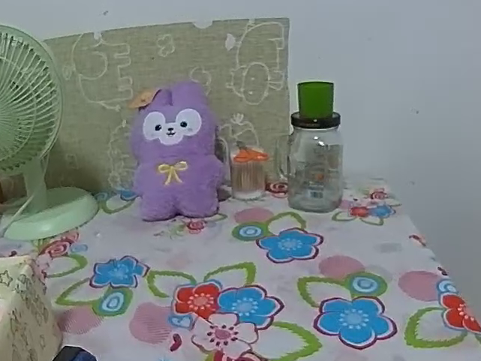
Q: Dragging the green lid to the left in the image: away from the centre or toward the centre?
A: Toward the centre.
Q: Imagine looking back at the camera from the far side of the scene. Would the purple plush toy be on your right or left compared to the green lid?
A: Right.
